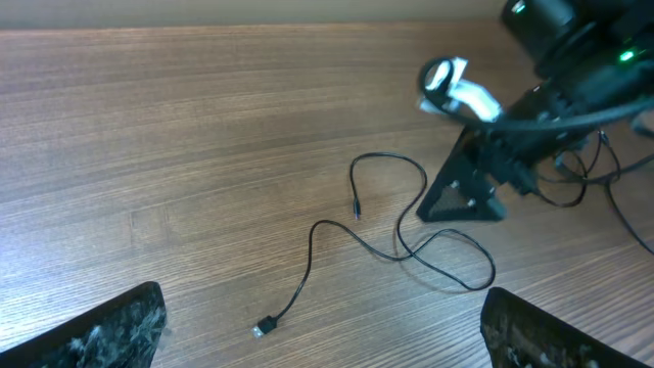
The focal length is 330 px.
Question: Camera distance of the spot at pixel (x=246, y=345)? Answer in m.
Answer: 0.344 meters

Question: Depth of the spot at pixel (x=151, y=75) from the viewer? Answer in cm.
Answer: 45.1 centimeters

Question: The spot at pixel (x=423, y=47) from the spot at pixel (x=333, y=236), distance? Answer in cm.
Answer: 42.0 centimeters

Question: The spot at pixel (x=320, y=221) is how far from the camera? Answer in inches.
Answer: 16.6 inches

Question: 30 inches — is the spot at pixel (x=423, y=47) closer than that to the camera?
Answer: Yes

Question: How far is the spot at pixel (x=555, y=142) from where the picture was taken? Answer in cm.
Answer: 26.1 centimeters

